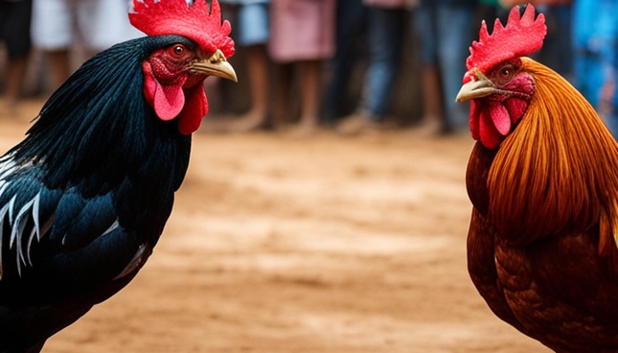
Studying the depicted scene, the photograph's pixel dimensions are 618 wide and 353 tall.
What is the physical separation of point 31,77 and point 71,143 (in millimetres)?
9393

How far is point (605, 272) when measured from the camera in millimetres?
3739

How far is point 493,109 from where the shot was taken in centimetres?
379

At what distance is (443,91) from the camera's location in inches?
451

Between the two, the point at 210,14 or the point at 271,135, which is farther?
the point at 271,135

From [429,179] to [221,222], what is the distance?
1.86m

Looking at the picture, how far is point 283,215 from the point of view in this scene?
864 cm

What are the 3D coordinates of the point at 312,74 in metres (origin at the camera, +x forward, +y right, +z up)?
(11.47, 0.03, 0.86)

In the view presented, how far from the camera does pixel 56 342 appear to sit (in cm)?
597

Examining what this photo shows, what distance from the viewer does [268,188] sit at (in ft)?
30.5

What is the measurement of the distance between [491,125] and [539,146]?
0.16m

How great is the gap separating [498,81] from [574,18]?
7.09 metres

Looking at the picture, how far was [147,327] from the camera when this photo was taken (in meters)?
6.26

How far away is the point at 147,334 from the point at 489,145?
276 centimetres

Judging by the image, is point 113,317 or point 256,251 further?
point 256,251

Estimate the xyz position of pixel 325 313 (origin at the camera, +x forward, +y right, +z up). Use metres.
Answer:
(6.57, 0.08, -0.66)

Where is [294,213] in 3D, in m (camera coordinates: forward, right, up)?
(8.69, -0.09, -0.24)

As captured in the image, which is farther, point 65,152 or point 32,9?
point 32,9

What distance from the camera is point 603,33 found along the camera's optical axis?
10.1m

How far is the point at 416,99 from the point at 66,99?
325 inches

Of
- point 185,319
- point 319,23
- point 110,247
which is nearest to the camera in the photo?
point 110,247

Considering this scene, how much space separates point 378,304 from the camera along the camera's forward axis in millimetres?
6718

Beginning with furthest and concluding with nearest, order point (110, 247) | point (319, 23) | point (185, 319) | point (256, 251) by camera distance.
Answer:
point (319, 23) > point (256, 251) > point (185, 319) > point (110, 247)
